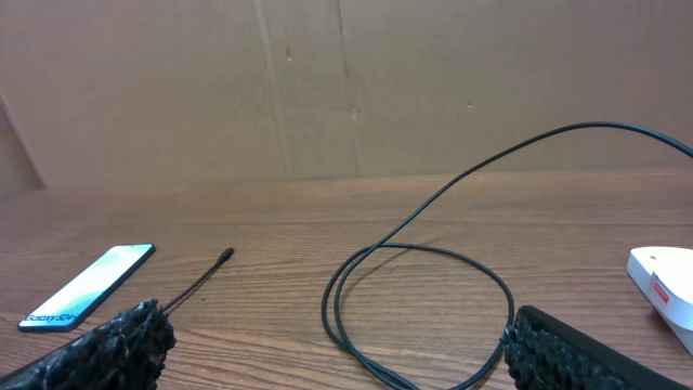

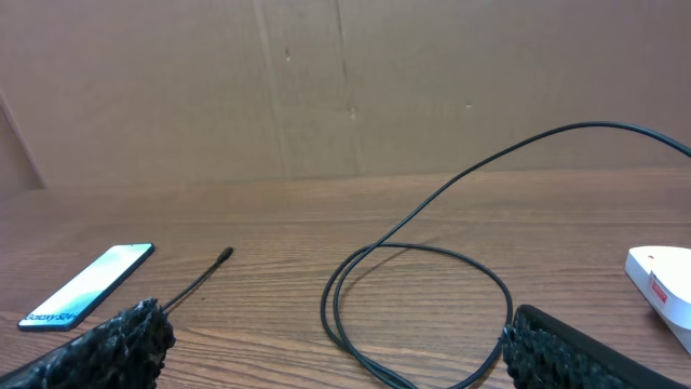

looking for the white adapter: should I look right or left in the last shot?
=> Right
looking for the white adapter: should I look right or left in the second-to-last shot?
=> Right
